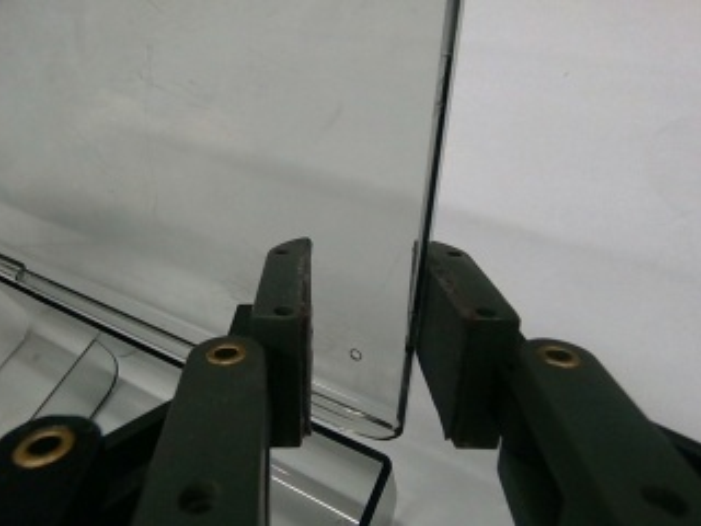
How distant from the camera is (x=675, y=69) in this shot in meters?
0.256

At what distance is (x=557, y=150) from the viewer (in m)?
0.233

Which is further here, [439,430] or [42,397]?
[42,397]

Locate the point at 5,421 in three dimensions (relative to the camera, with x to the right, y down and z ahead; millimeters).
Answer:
(-139, 64, 183)

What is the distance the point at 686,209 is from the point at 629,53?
116mm

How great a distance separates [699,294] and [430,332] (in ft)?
0.465

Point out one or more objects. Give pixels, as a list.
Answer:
- lid [191,132]

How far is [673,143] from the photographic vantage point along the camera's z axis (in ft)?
0.738

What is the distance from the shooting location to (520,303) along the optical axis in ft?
0.611

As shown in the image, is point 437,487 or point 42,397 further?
point 42,397

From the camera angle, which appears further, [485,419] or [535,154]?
[535,154]

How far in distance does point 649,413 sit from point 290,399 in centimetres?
13.6

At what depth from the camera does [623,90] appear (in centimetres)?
25.1

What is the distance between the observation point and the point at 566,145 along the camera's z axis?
23.4 centimetres

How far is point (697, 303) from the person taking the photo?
177 millimetres

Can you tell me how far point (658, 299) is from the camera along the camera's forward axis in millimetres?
180

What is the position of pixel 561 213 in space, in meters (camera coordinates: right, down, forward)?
(0.091, -0.021, 0.210)

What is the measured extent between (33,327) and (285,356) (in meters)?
0.191
